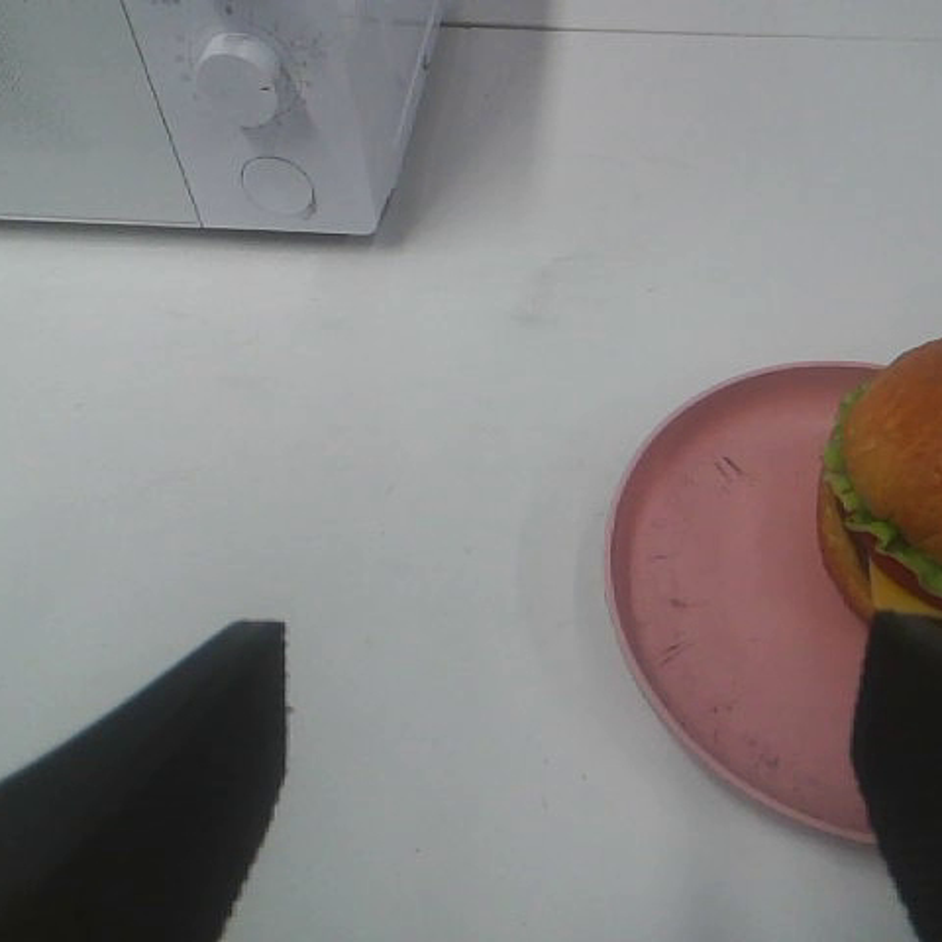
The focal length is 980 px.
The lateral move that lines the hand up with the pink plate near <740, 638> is 7 centimetres right.
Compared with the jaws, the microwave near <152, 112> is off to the left.
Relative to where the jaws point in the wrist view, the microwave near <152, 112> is 5 centimetres up.
